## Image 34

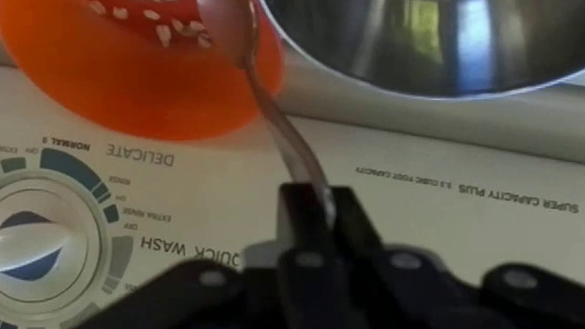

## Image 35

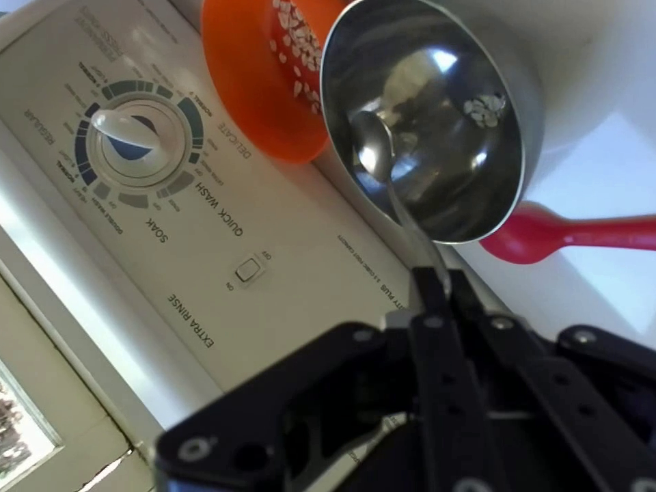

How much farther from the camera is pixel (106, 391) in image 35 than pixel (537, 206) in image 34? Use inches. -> 6.6 inches
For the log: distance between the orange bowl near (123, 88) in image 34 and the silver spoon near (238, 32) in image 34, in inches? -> roughly 2.5 inches
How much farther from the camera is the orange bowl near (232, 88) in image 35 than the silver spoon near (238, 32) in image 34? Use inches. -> 2.3 inches
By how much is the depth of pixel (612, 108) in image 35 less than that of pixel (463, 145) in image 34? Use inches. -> 4.2 inches
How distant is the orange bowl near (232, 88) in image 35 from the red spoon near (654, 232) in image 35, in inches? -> roughly 10.8 inches
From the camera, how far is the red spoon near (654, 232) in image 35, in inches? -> roughly 9.1 inches
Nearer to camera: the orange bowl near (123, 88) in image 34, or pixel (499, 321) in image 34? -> pixel (499, 321) in image 34
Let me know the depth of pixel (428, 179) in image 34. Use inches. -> roughly 12.9 inches
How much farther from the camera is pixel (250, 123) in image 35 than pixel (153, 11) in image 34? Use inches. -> 1.9 inches
